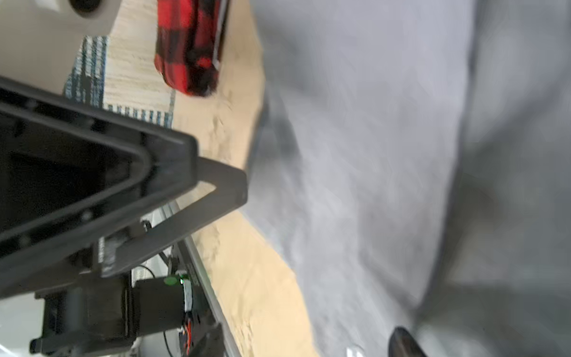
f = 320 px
Estimate the camera's range to the spot at column 19, row 138.
=> The camera is 10.5 centimetres from the spot at column 19, row 138.
Estimate the camera's range to the spot at column 77, row 33.
=> The camera is 15.6 centimetres from the spot at column 77, row 33.
Estimate the camera's range to the spot at column 181, row 306.
=> The camera is 41.1 centimetres from the spot at column 181, row 306.
